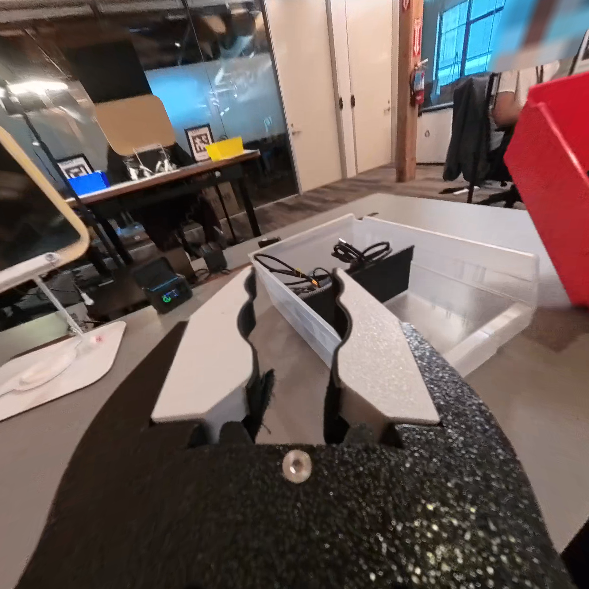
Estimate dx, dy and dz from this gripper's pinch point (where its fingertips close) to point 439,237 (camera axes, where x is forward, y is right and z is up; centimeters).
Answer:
(16.6, 18.6, 5.8)

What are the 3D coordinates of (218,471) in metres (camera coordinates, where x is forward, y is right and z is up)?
(0.049, -0.015, -0.035)

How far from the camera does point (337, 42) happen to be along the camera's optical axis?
3559 millimetres

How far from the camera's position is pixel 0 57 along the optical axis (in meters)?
2.44

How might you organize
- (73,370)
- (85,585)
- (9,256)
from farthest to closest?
(73,370)
(9,256)
(85,585)

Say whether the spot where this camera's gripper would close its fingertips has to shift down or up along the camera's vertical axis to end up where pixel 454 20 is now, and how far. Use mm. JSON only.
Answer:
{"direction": "up", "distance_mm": 4362}

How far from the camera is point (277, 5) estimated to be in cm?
312.8

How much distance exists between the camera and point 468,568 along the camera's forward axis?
3.8 cm

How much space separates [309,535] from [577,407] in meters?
0.31

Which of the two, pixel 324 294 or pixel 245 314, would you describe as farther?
pixel 324 294

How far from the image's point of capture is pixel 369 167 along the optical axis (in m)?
4.69

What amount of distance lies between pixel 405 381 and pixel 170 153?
2.64m

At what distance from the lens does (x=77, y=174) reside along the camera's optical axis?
2.01 meters

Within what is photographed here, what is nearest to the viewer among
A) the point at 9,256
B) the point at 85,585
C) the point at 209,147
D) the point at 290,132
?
the point at 85,585

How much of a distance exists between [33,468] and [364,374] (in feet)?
1.34

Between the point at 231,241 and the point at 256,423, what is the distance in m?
2.84

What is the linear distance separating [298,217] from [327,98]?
2206 millimetres

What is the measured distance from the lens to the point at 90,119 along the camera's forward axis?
2812 millimetres

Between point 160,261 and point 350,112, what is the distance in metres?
4.76

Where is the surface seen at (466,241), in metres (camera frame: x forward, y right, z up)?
(0.290, 0.202, 0.062)

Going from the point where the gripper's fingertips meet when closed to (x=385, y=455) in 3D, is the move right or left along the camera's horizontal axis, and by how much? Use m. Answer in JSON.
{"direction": "right", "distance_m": 0.019}

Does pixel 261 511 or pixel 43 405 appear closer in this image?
pixel 261 511

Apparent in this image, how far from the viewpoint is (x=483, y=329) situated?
0.797ft

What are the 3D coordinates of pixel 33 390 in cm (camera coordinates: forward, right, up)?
(38.1, -40.3, -14.7)

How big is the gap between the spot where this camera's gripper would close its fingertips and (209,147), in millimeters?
2209

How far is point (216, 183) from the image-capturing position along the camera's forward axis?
1669mm
